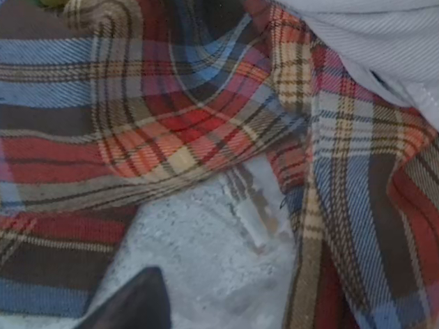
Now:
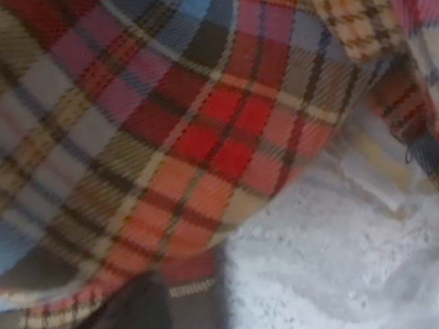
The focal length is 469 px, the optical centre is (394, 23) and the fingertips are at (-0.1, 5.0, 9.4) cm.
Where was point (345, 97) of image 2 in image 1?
[266, 128]
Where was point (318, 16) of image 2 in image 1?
[272, 82]
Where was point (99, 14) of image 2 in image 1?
[164, 46]
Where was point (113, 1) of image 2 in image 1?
[172, 47]
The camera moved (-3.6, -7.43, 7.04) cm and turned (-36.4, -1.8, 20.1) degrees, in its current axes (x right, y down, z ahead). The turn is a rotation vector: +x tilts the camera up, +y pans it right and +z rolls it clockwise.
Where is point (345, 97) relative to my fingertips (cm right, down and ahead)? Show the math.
Same point in image 1: (266, 128)
Lens distortion: small
Without the rotation = (266, 128) rotated by (36.4, 1.8, -20.1) degrees = (268, -138)
Shift in y = -138 − 97 = -235 px
Pixels from centre = -138 − 23 = -161 px
Depth = (focal length × move down − pixels from centre × move ahead) / shift = (469 × (-7.43) − (-161) × 7.04) / (-235) = (-3484.67 − (-1133.44)) / (-235) = -2351.23 / (-235) = 10.0 cm
Right of the camera = (x − centre x) × depth / focal length = (345 − 394) × 10.0 / 469 = -1.0 cm
Down from the camera = (y − centre y) × depth / focal length = (97 − 23) × 10.0 / 469 = 1.6 cm
Offset = (right, down, depth) − fingertips = (-1.0, 1.6, 10.0) − (-0.1, 5.0, 9.4) = (-0.9, -3.4, 0.6) cm
Would closing now pinch that exact spot? no
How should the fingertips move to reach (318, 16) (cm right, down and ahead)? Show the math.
Same point in image 1: (272, 82)
Lens distortion: small
Without the rotation = (272, 82) rotated by (36.4, 1.8, -20.1) degrees = (250, -188)
Shift in y = -188 − 16 = -204 px
Pixels from centre = -188 − 23 = -211 px
Depth = (focal length × move down − pixels from centre × move ahead) / shift = (469 × (-7.43) − (-211) × 7.04) / (-204) = (-3484.67 − (-1485.44)) / (-204) = -1999.23 / (-204) = 9.8 cm
Right of the camera = (x − centre x) × depth / focal length = (318 − 394) × 9.8 / 469 = -1.6 cm
Down from the camera = (y − centre y) × depth / focal length = (16 − 23) × 9.8 / 469 = -0.1 cm
Offset = (right, down, depth) − fingertips = (-1.6, -0.1, 9.8) − (-0.1, 5.0, 9.4) = (-1.5, -5.1, 0.4) cm
Would closing now pinch that exact spot? no
